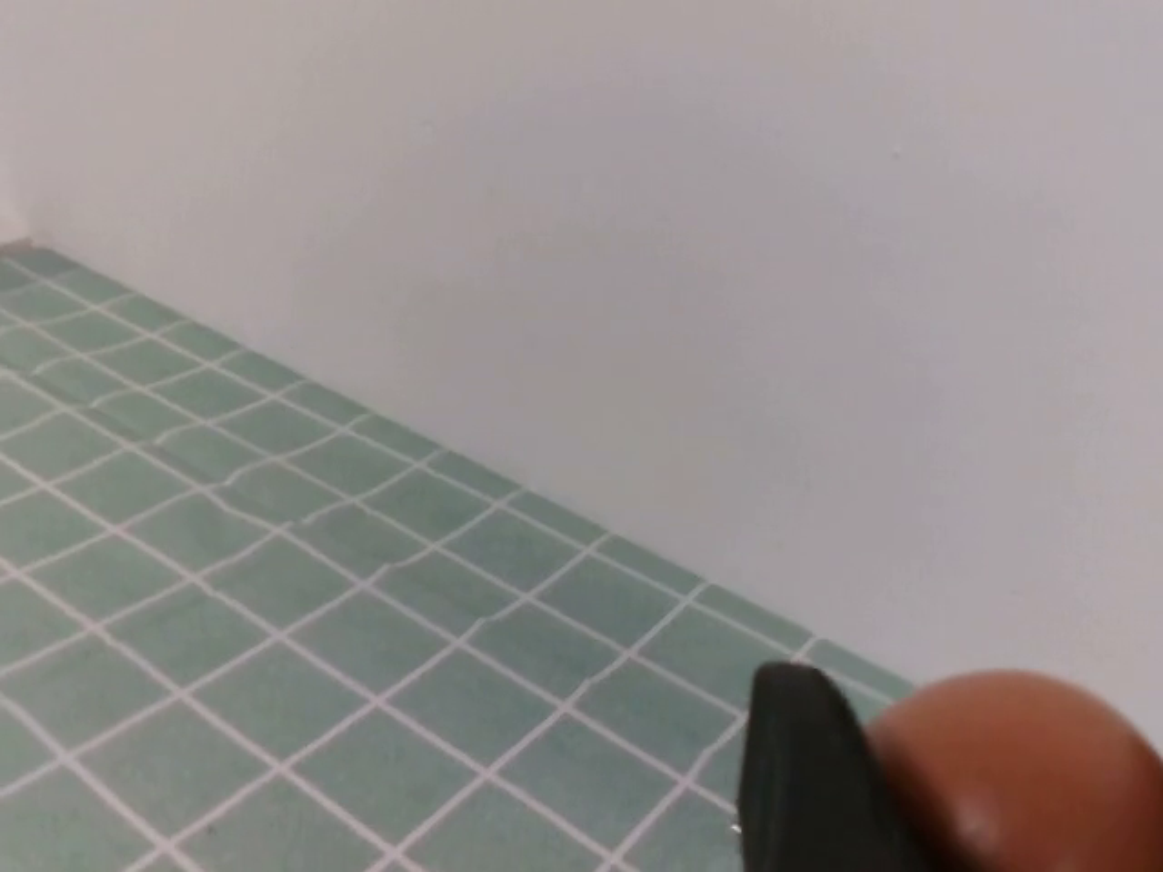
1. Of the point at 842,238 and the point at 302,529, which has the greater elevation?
the point at 842,238
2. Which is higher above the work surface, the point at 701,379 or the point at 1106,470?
the point at 1106,470
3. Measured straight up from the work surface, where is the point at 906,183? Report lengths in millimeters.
approximately 168 mm
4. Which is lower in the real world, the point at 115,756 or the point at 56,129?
the point at 115,756
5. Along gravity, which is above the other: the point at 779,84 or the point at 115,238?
the point at 779,84
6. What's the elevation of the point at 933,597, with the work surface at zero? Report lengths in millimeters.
approximately 35 mm
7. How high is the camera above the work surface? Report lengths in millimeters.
approximately 254 mm
